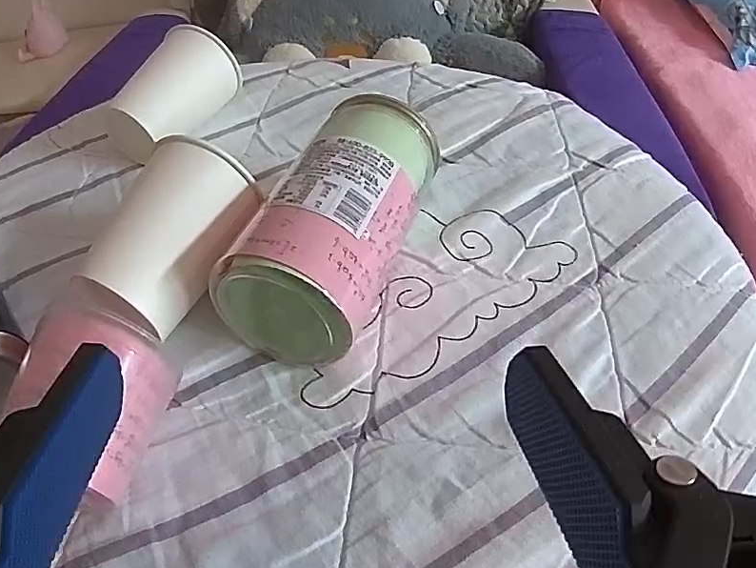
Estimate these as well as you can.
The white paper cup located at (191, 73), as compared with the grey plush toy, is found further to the left in the image.
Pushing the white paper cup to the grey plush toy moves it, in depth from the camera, farther
